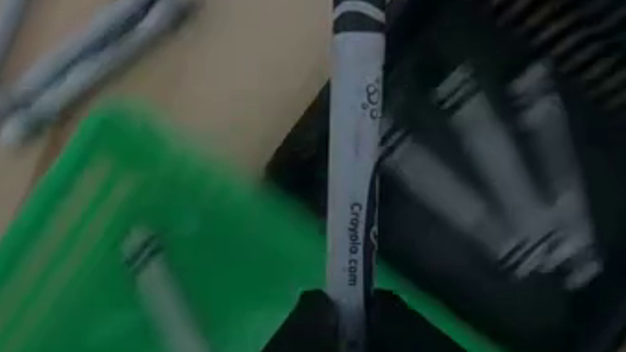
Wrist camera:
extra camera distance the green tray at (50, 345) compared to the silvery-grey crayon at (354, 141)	0.105 meters
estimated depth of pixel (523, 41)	0.217 meters
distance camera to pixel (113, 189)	0.202 meters
